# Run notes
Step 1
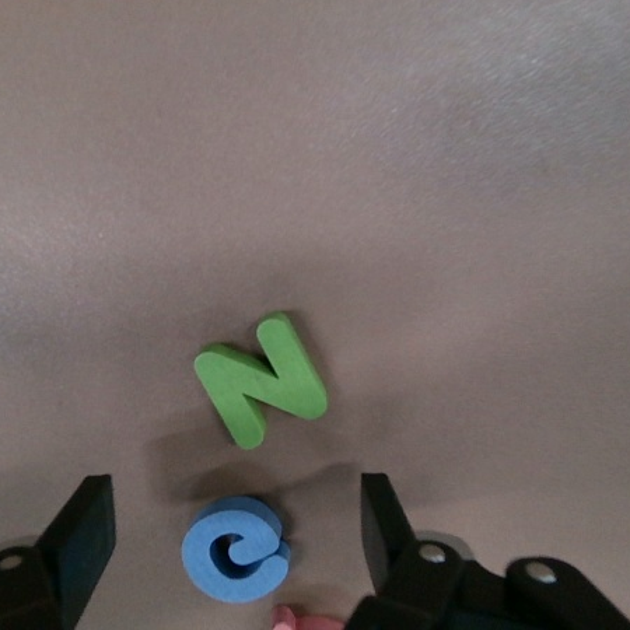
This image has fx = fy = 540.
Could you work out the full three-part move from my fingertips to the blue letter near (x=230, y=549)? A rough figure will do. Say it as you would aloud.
Two millimetres to the left, seventeen millimetres down, one millimetre back.
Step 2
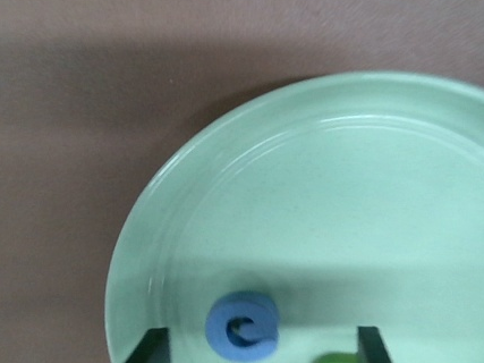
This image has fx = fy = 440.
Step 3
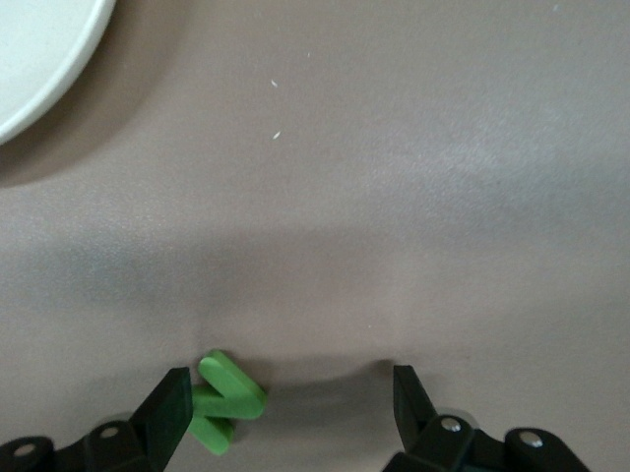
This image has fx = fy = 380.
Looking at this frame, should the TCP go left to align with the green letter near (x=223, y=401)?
Yes.
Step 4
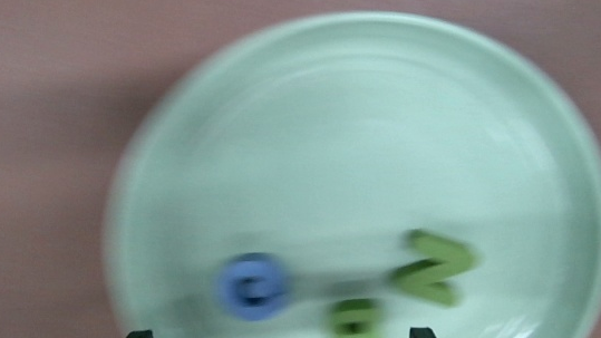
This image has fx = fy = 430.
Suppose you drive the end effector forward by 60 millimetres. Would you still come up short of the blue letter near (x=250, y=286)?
No.
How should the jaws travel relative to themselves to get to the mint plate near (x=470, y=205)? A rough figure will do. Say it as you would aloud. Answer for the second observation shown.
Eighty-three millimetres to the right, forty-nine millimetres up, eighteen millimetres forward.
